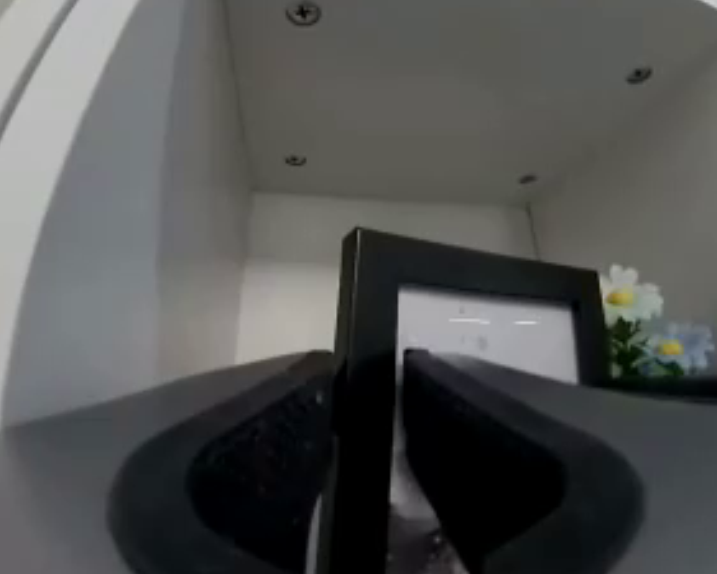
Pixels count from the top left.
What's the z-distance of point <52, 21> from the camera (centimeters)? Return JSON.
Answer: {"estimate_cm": 5.7}
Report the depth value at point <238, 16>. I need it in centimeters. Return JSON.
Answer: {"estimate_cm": 13.1}
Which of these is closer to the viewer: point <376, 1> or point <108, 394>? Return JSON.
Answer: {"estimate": "point <108, 394>"}
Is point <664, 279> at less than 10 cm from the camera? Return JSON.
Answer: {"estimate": false}
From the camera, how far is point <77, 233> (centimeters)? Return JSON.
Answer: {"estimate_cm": 6.4}
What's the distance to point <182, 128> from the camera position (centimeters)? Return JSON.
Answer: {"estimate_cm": 11.2}
